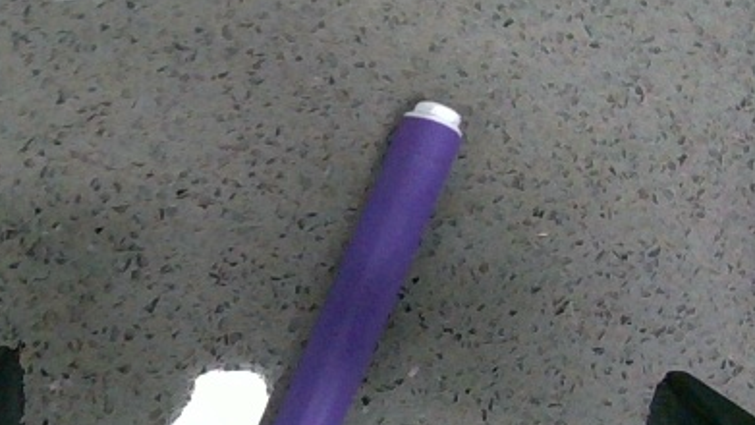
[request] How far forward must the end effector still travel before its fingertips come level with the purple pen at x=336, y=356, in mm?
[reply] about 59 mm
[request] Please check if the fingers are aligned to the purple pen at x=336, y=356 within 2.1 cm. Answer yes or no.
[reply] no
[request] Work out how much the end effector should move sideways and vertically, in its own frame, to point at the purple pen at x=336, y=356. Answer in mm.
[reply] right by 8 mm; down by 48 mm
